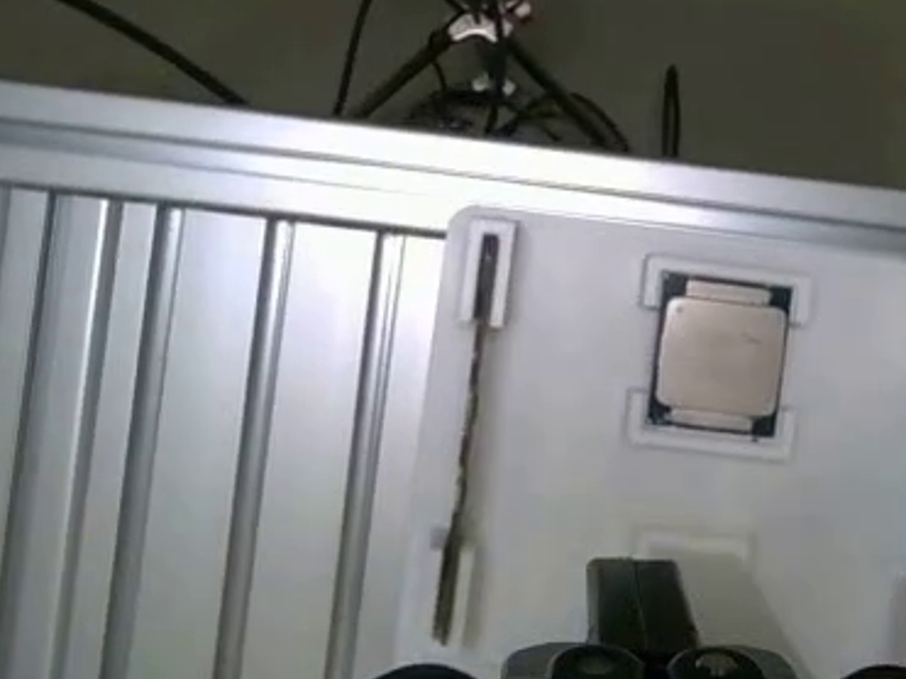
(1) Measure the width of the square silver processor chip from the image. (Unit: mm) No need to be exact. Leave out the unit.
Solution: 43
(2) Range to the square silver processor chip? (Unit: mm) No need to be exact. Leave out the unit.
Solution: 326
